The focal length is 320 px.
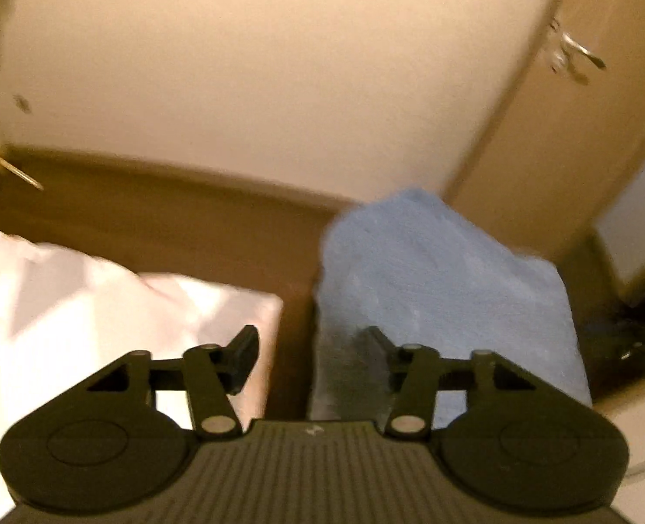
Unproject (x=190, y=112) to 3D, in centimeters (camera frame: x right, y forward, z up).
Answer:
(-47.6, 101.5, 54.1)

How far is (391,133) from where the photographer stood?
1066 mm

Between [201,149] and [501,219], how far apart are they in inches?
45.40

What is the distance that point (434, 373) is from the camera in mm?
84

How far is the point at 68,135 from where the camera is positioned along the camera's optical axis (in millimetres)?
1050

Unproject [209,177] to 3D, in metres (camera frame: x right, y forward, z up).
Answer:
(-0.466, 1.257, 0.350)

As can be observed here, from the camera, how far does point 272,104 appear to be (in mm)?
997

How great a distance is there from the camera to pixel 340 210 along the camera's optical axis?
134.0 cm

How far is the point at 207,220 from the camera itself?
1167 mm

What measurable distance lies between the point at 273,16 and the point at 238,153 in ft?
1.816

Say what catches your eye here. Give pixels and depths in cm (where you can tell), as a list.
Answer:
- blue folded garment (446,289)
- white bed (82,298): 29.2 cm

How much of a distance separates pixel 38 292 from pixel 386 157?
3.717 ft

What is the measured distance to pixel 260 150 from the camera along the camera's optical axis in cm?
115.4

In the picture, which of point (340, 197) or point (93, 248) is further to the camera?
point (340, 197)

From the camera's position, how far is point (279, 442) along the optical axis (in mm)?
56

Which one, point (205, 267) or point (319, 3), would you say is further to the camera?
point (205, 267)

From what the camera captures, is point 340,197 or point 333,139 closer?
point 333,139

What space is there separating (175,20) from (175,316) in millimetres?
941
